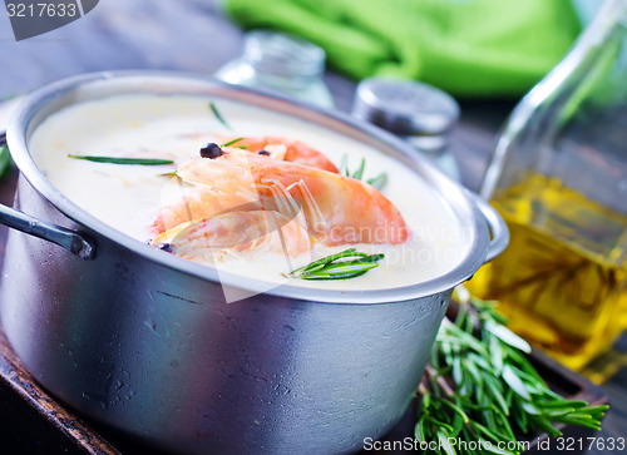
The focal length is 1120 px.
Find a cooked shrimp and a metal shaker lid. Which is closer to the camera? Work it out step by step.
Cooked shrimp: at (290, 198), depth ~ 31.5 cm
Metal shaker lid: at (405, 107), depth ~ 53.3 cm
Comparison: 31.5 < 53.3
Answer: cooked shrimp
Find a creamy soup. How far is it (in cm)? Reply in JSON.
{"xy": [184, 144], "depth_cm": 36.4}
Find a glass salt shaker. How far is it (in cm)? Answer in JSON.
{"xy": [280, 67], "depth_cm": 54.6}
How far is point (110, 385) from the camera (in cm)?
30.2
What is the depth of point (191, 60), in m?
0.633
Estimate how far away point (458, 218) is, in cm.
36.7
